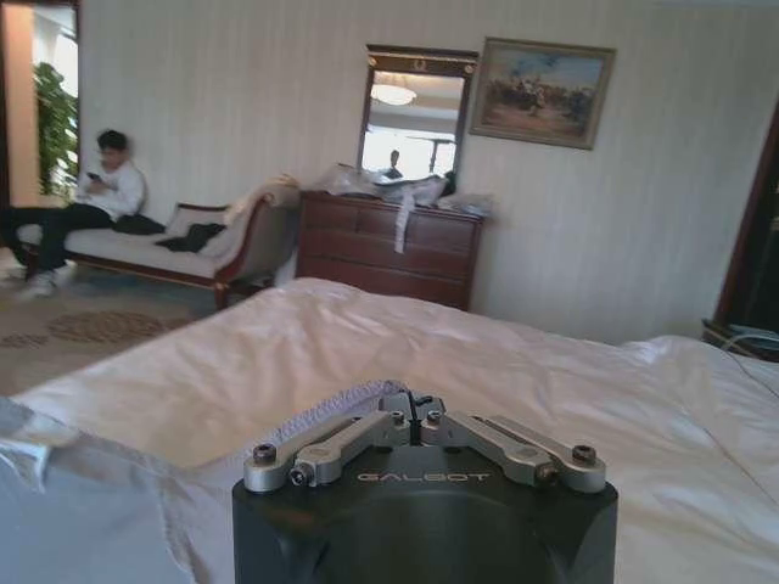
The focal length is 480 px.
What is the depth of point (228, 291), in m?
3.055
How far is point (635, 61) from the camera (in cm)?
295.4
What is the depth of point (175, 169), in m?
3.789
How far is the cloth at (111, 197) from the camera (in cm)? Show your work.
Actual size ≈ 39.3 cm
Opposite edges: (105, 170), (117, 218)
Size in the image = √((117 − 105)² + (218 − 170)²) = 49 px
Depth = focal length × actual size / size in the image = 480 × 39.3 / 49 = 385.0 cm
